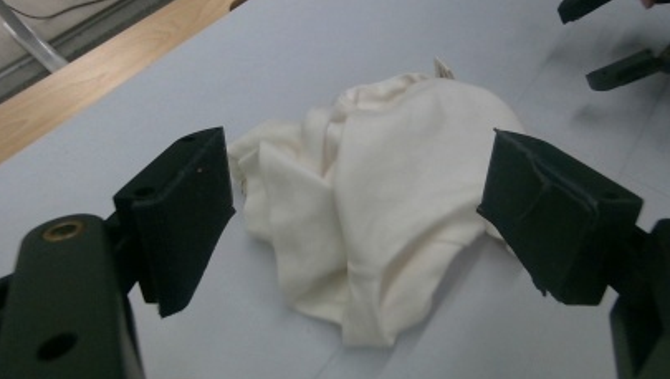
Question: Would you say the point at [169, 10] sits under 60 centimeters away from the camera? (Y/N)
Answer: Y

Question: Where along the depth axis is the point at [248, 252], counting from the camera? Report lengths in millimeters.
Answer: 246 millimeters

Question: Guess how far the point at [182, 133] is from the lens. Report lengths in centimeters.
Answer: 29.8 centimeters

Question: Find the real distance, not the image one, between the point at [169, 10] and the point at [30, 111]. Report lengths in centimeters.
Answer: 18.2 centimeters

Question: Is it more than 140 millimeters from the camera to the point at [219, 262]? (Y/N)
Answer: Y

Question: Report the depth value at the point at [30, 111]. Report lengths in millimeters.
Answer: 341 millimeters

